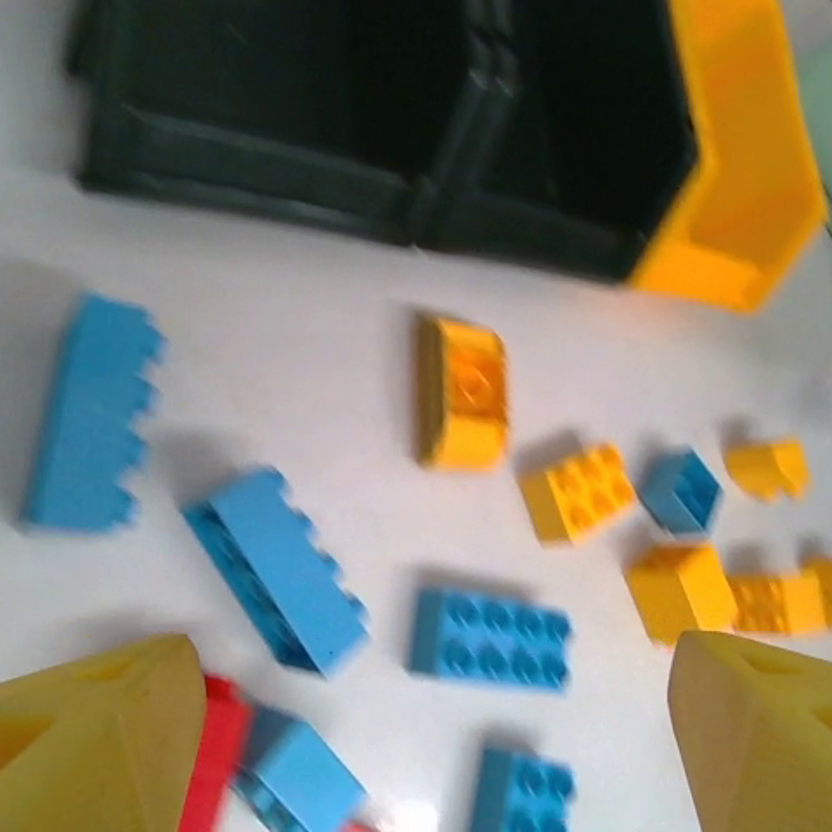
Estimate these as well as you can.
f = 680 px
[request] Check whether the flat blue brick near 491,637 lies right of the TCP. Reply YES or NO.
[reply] YES
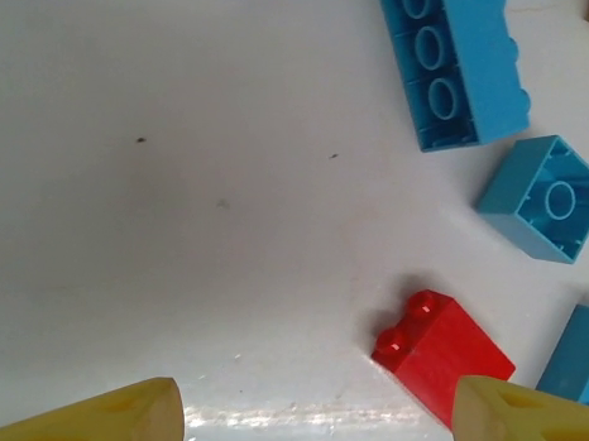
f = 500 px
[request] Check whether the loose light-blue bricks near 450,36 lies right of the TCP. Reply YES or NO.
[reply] YES
